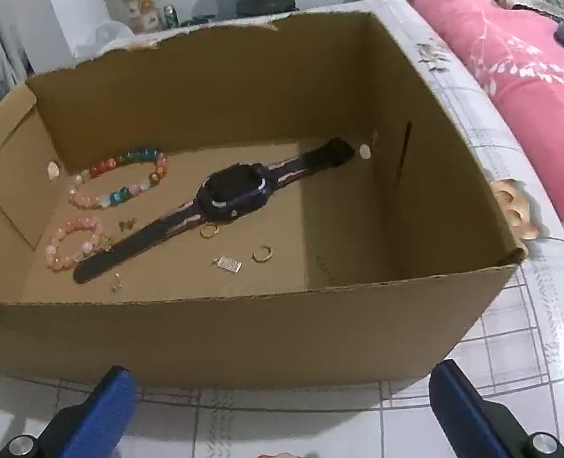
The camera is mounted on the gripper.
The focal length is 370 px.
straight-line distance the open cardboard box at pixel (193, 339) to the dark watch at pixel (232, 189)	6.1 in.
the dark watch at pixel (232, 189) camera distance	10.3 in.
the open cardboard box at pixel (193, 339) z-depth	4.7 in.
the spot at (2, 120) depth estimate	8.9 in.
